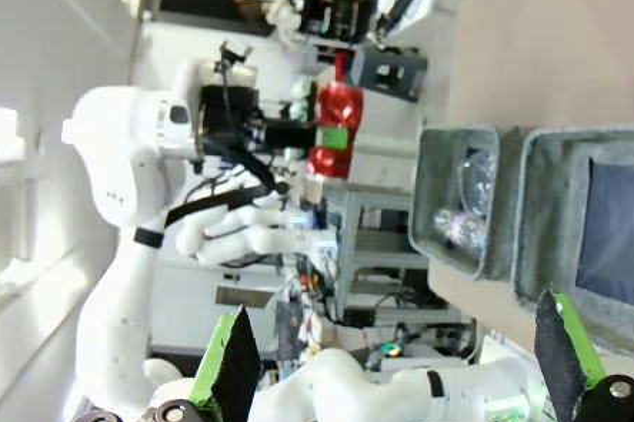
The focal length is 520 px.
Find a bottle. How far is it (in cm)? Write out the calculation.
Pixel: (461, 227)
Opposite edges: (453, 243), (468, 212)
Size in the image = √((468 - 453)² + (243 - 212)²) = 34 px
Physical size ≈ 5.7 cm
Depth = focal length × physical size / size in the image = 520 × 5.7 / 34 = 87.2 cm
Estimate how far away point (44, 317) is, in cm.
301.7
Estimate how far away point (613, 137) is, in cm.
53.9
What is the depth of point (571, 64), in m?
0.68
